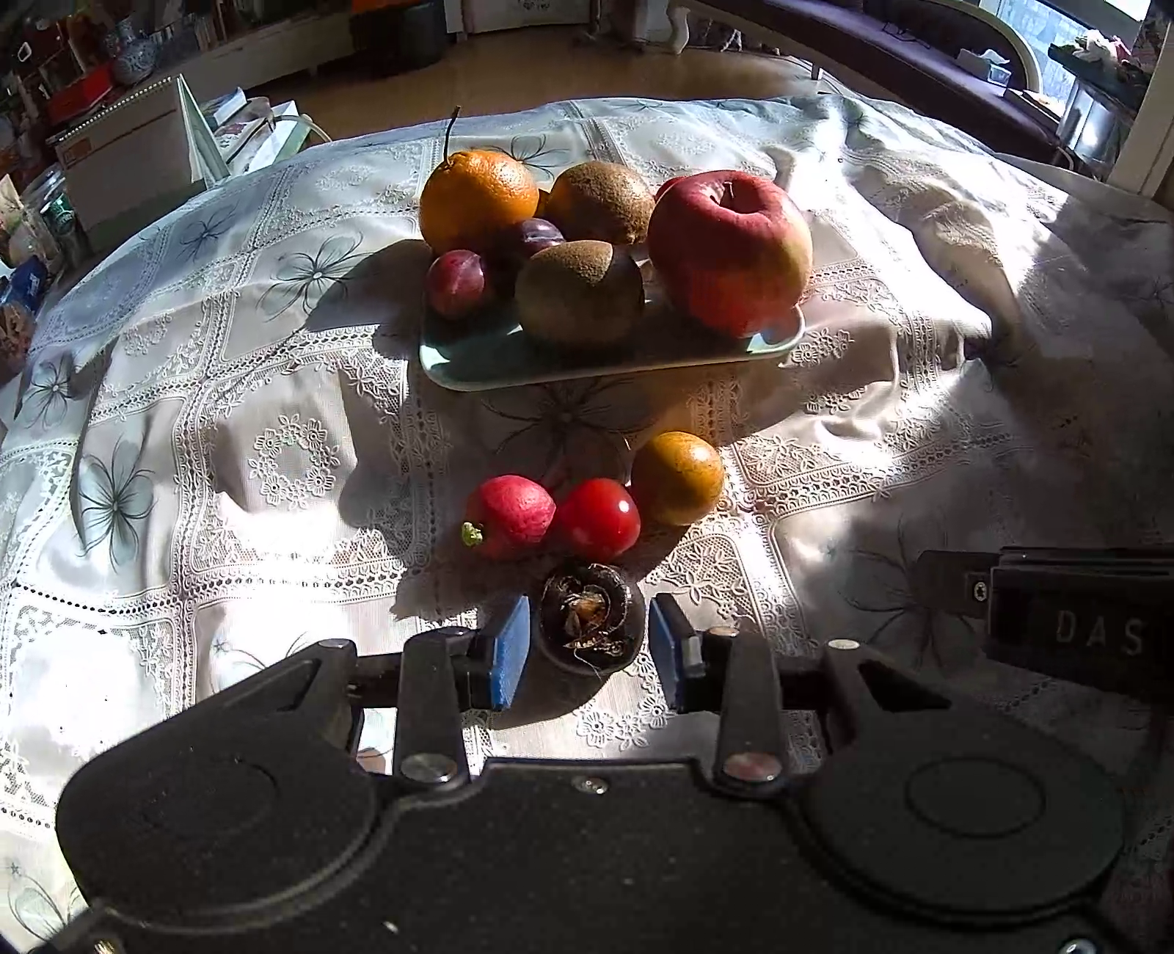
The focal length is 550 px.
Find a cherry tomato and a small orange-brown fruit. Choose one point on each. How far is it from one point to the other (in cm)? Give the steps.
Cherry tomato: at (596, 518), depth ≈ 20.8 cm
Small orange-brown fruit: at (676, 477), depth ≈ 21.2 cm
Gap in the image plane ≈ 3.5 cm
Depth gap = 21.2 - 20.8 = 0.4 cm
Distance = sqrt(gap in the image plane^2 + depth gap^2) = sqrt(3.5^2 + 0.4^2) = 3.5 cm
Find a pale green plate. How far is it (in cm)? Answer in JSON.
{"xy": [610, 368], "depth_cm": 23.9}
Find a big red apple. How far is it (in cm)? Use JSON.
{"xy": [730, 249], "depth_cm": 20.7}
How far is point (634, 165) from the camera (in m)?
0.351
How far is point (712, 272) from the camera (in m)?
0.214
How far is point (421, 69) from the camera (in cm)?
166.8
